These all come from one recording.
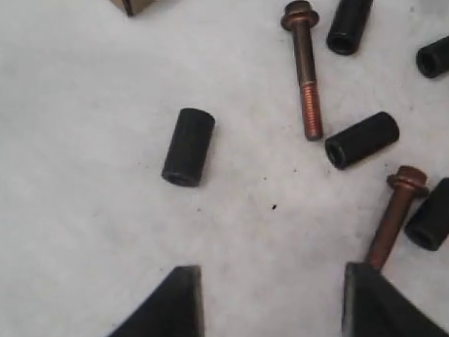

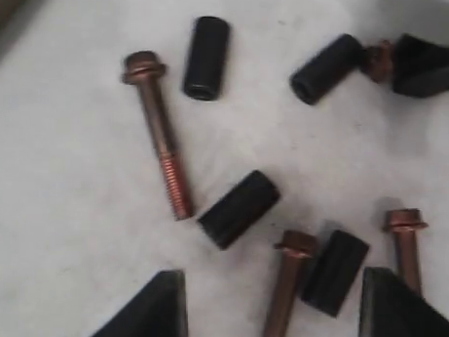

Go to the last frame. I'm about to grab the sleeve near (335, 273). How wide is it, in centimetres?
roughly 1.9 cm
